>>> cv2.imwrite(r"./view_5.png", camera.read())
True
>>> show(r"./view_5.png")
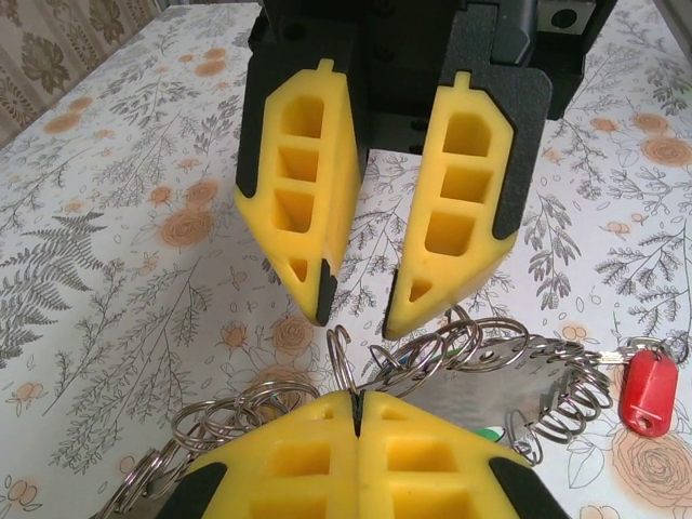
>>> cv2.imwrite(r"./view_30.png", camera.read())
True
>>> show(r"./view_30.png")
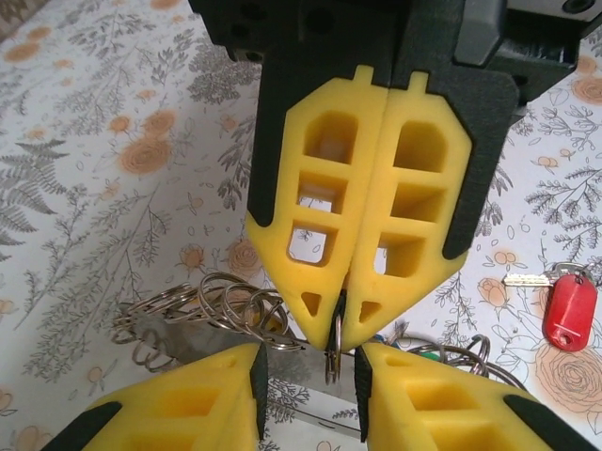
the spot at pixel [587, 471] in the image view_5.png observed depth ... 20 centimetres
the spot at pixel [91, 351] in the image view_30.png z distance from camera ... 22 centimetres
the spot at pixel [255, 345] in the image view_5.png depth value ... 27 centimetres
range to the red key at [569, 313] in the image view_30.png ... 21 centimetres
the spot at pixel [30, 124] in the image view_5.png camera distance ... 52 centimetres
